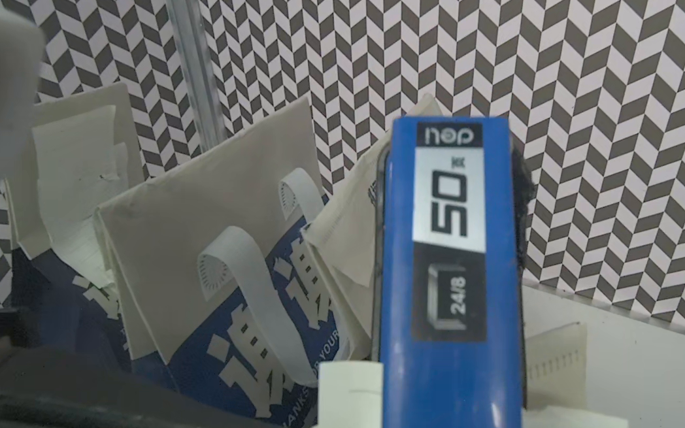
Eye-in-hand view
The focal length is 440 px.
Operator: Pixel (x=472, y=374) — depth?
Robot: 6.8 cm
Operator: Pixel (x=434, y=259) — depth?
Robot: 7.6 cm
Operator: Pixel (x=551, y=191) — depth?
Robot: 50.6 cm
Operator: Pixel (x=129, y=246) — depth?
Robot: 20.7 cm
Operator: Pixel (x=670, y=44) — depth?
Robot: 38.4 cm
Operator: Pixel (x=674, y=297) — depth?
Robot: 46.7 cm
